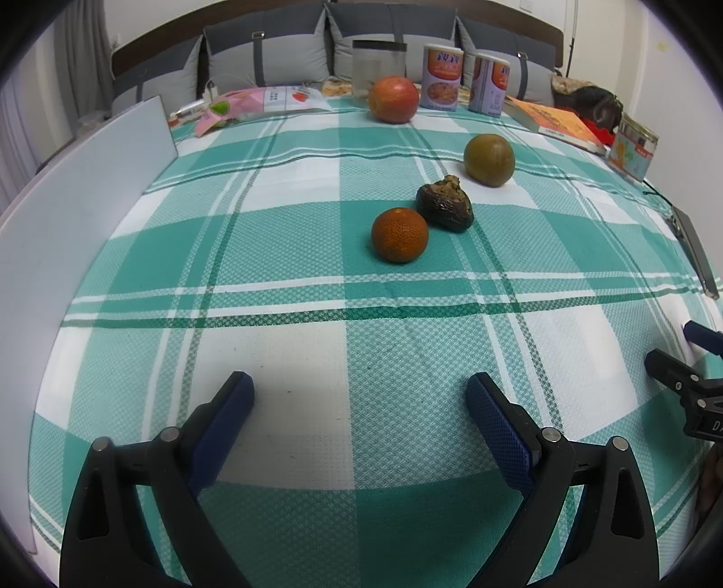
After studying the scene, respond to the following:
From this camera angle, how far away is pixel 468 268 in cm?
15.2

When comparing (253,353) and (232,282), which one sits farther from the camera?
(232,282)

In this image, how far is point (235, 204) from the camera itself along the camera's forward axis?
19.8 cm

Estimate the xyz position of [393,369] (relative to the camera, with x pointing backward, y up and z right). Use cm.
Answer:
(-11.8, -3.0, 1.6)

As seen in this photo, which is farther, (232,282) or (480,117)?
(480,117)

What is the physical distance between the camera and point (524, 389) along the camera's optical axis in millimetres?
108

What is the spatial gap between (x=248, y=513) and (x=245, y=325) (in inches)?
3.50

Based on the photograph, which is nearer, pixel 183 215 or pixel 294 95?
pixel 183 215

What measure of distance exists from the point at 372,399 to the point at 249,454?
0.056m

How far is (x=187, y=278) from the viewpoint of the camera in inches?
5.96

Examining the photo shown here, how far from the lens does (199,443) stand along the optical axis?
0.064 meters

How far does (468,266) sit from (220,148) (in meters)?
0.321

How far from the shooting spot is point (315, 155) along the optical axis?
0.799 ft

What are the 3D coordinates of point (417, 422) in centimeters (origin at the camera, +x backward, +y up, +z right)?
(-10.3, -4.9, 2.4)

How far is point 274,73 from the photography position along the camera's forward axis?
0.838 meters

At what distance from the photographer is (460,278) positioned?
148 mm

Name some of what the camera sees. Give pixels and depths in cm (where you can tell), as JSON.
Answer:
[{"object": "green plaid cloth", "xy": [271, 253], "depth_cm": 16.2}, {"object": "red apple-like fruit", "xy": [393, 98], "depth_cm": 27.2}, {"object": "dark wrinkled fruit", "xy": [445, 205], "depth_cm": 15.8}, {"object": "white board", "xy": [59, 217]}, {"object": "snack bag", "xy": [262, 101], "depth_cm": 32.4}, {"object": "brown-green round fruit", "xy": [489, 159], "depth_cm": 19.3}]

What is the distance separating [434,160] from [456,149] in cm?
5.3
